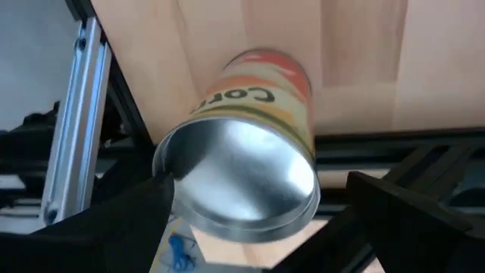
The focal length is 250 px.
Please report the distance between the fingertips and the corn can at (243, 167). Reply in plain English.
The gap from the gripper tips to the corn can at (243, 167) is around 1.1 cm.

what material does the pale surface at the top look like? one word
wood

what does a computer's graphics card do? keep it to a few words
renders images for the display

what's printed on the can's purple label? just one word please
the label isn't purple, it's mostly yellow and orange, and it says "corn".

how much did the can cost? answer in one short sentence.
the photo can't tell me what it cost.

